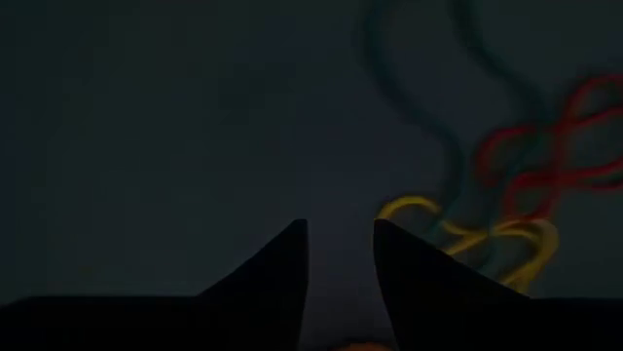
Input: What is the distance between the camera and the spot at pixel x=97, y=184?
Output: about 5.0 inches
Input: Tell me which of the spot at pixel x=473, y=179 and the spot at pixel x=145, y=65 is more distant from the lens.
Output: the spot at pixel x=473, y=179
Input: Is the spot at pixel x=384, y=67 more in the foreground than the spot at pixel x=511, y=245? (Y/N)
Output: Y
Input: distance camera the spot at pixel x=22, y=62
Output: about 4.2 inches
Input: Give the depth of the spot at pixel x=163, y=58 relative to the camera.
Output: about 4.2 inches
